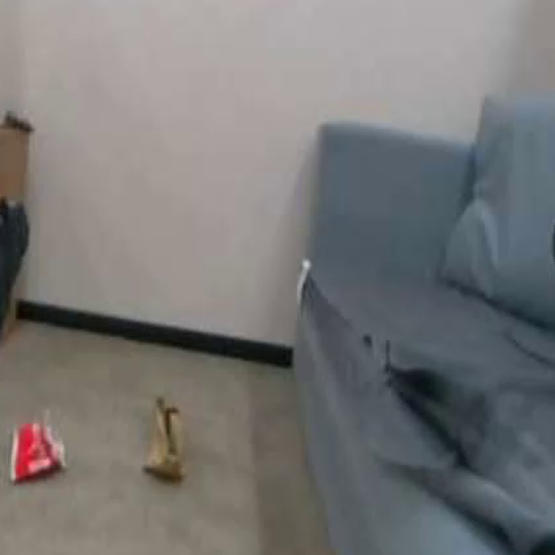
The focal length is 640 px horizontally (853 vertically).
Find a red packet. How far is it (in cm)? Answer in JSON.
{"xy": [37, 455], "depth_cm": 120.2}
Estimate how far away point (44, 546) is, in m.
1.021
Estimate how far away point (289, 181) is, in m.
1.930
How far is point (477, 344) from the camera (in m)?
1.128
